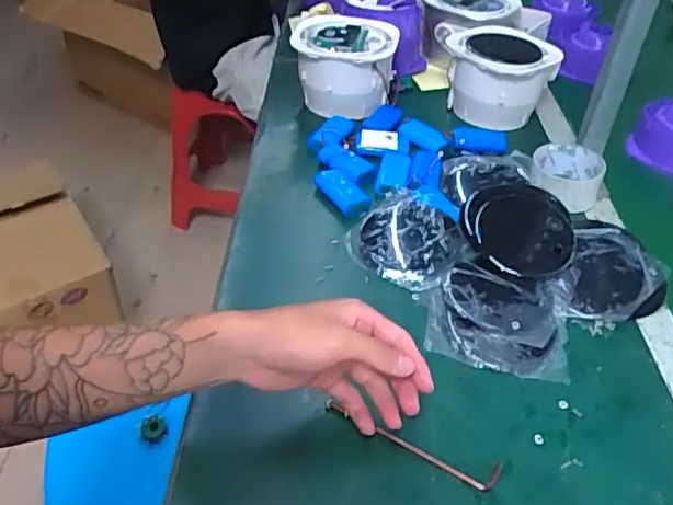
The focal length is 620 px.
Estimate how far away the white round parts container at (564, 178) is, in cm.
74.1
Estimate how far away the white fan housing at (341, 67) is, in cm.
84.9
